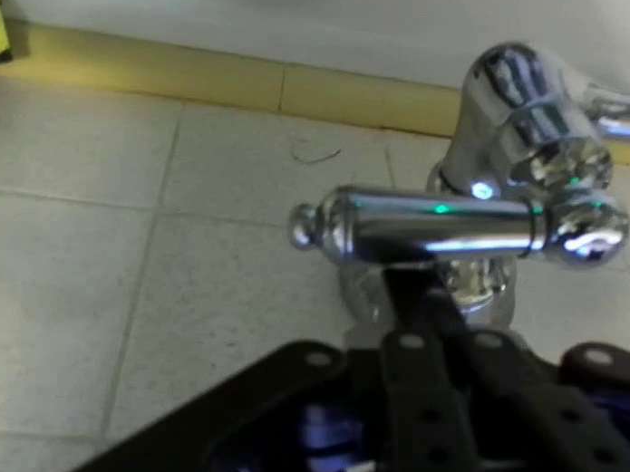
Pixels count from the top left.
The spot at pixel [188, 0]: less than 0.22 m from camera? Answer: No
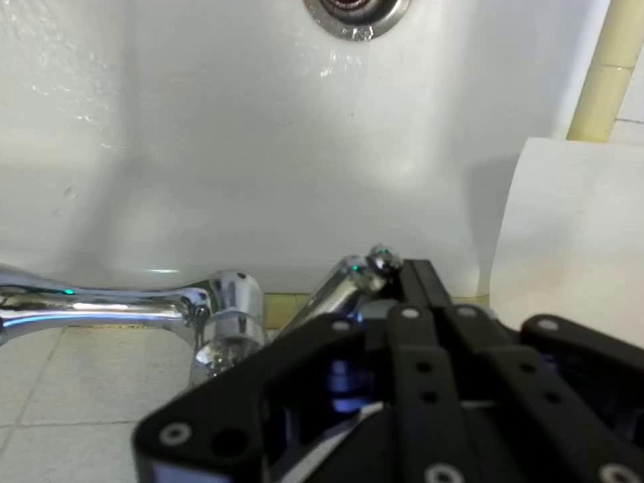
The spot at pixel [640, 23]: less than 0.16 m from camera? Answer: No
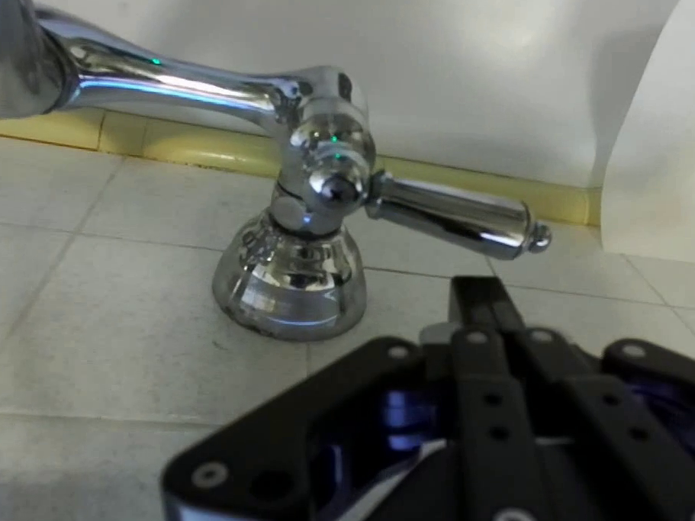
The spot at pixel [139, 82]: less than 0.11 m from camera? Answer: No
